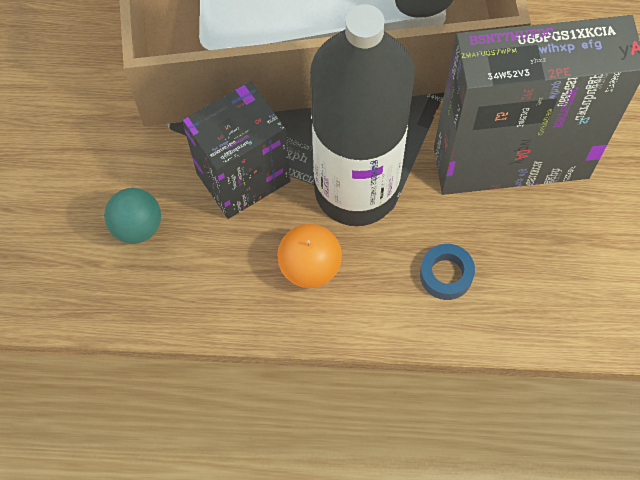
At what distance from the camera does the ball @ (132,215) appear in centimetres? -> It's 105 centimeters away.
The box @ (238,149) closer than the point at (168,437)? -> Yep.
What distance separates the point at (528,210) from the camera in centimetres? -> I'd estimate 111 centimeters.
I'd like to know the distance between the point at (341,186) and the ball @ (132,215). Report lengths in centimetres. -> It comes to 21 centimeters.
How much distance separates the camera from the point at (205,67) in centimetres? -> It's about 105 centimeters away.
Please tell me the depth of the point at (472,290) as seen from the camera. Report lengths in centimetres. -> 108 centimeters or so.
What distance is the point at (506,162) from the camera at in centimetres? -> It's roughly 106 centimeters from the lens.
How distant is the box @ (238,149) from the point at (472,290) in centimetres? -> ~28 centimeters
